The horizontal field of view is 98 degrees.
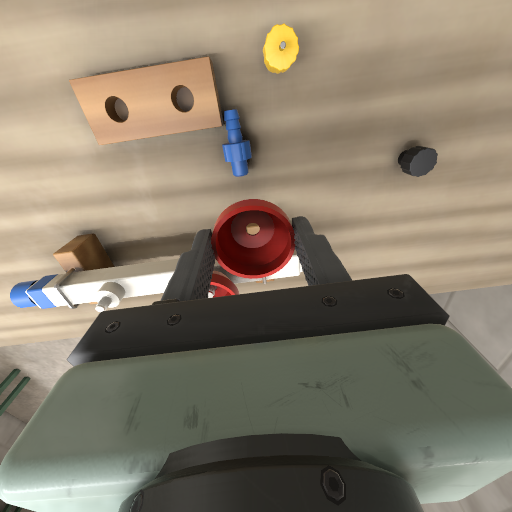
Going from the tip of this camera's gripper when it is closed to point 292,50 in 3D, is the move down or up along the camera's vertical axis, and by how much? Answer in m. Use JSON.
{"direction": "up", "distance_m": 0.136}

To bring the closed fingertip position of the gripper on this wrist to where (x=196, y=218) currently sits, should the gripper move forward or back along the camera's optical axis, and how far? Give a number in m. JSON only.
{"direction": "forward", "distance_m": 0.118}

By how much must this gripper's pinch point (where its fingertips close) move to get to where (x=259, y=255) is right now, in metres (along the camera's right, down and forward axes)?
(0.005, 0.015, 0.017)

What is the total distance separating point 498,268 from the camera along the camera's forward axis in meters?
0.345

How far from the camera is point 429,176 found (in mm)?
264

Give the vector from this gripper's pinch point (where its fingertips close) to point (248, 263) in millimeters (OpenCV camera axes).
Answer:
(-4, 21, 15)

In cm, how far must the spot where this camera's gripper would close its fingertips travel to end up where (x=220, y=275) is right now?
5.8

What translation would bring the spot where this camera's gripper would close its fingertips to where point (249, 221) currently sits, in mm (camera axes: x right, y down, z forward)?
(-3, -11, 7)

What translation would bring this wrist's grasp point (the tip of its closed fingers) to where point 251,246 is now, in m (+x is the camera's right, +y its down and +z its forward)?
(-0.001, 0.008, 0.019)

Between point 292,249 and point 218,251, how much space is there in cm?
5.3

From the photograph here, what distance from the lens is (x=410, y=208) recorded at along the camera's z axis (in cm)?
28.5

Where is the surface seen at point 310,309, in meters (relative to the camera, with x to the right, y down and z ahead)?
(0.017, 0.017, 0.069)

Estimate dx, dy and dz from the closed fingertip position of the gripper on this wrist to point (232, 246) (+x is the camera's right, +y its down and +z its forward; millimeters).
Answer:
(-16, 8, 13)

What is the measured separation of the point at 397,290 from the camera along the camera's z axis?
7.0cm

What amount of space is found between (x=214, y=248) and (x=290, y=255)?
2.11 inches

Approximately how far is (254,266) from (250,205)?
0.056 metres

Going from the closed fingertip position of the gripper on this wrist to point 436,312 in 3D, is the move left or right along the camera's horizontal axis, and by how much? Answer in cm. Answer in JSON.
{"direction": "right", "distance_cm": 5.3}

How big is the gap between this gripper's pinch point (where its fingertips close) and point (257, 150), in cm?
12.6

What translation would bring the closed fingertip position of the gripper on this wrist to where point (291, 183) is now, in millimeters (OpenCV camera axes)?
(44, -70, 99)

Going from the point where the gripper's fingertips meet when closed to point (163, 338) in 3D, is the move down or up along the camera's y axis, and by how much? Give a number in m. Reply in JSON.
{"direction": "down", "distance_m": 0.040}
